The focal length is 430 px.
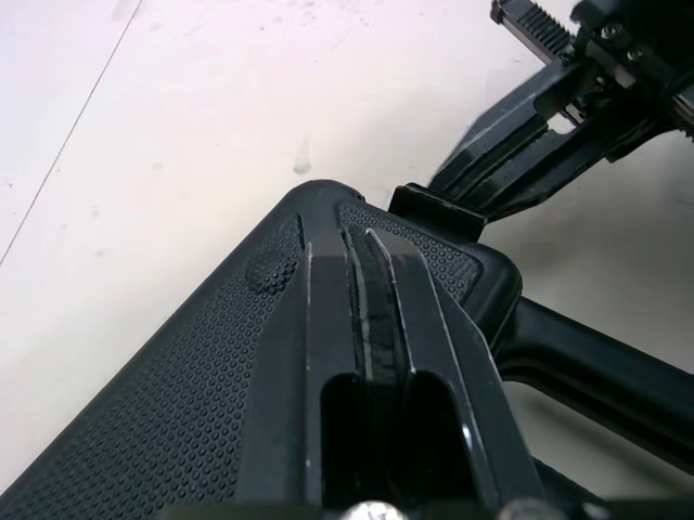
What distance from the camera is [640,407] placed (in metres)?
0.108

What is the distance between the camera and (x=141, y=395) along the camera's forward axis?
0.337ft

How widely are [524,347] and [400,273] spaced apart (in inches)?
2.61

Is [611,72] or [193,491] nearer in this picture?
[193,491]

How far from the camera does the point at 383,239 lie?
0.090 metres

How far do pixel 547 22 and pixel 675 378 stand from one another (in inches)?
5.00

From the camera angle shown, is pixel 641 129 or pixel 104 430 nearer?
pixel 104 430

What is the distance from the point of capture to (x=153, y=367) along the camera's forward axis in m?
0.104

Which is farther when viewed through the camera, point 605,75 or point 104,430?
point 605,75

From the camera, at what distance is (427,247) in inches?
4.42

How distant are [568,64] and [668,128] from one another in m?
0.038

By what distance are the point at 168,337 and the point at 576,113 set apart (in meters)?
0.152

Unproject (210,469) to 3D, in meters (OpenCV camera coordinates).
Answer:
(-0.029, 0.044, 0.088)

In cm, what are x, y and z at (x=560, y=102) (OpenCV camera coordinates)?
(7.3, -5.4, 14.5)

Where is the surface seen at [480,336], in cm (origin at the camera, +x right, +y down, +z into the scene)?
(2.0, 1.2, 6.4)

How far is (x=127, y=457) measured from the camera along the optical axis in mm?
94

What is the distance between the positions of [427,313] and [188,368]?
6.5cm

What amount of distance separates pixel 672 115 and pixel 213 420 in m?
0.154

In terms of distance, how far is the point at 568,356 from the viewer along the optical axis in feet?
0.374

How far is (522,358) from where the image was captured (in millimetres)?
118

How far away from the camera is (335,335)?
6.0 centimetres
